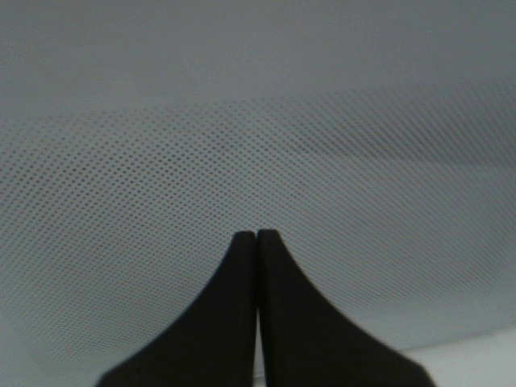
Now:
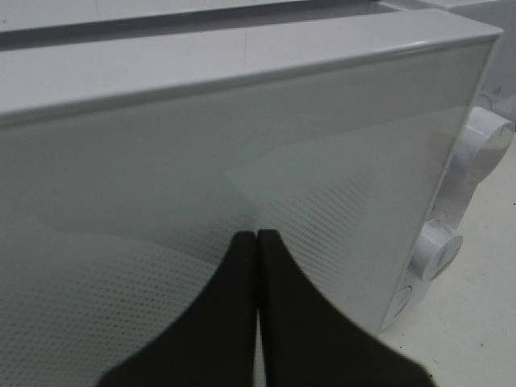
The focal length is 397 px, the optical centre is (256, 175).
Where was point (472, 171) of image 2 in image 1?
out of view
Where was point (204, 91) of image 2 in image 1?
out of view
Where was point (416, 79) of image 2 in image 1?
out of view
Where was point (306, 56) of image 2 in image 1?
out of view
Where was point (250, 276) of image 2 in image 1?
on the gripper
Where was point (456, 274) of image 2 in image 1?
out of view
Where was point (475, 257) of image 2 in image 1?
out of view
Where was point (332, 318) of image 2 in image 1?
on the gripper
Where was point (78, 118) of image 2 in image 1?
out of view
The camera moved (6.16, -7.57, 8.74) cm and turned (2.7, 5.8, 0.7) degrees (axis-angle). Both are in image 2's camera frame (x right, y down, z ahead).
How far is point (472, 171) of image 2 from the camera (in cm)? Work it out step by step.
Same point in image 1: out of view, so can't triangulate
Estimated depth ≈ 19.2 cm
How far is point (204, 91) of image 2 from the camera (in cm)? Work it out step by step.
Same point in image 1: out of view, so can't triangulate
Estimated depth ≈ 9.5 cm
